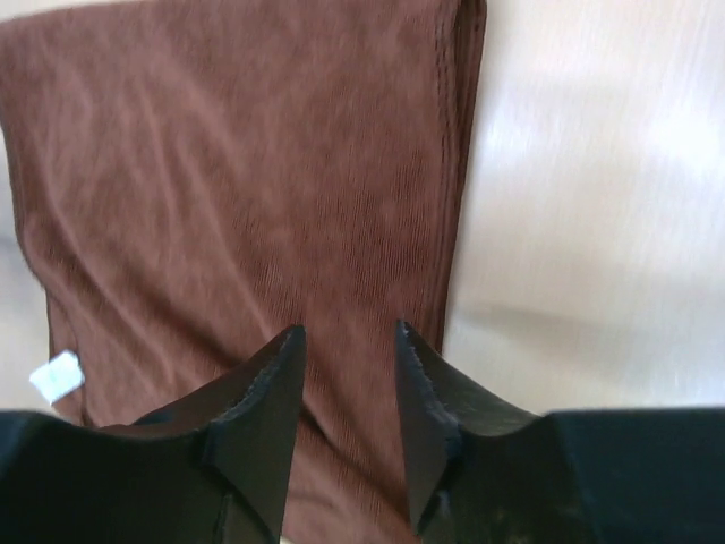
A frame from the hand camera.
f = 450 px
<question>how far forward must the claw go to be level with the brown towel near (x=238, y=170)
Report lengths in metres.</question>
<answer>0.098 m.</answer>
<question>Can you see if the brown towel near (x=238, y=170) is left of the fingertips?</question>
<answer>Yes.</answer>
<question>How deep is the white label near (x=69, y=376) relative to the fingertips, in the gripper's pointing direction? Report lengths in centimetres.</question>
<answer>7.6 cm.</answer>
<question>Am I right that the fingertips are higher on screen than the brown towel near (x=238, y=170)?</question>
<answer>No.</answer>
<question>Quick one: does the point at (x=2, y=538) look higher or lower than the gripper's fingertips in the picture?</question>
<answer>Lower.</answer>
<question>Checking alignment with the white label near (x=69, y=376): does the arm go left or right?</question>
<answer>Left.</answer>
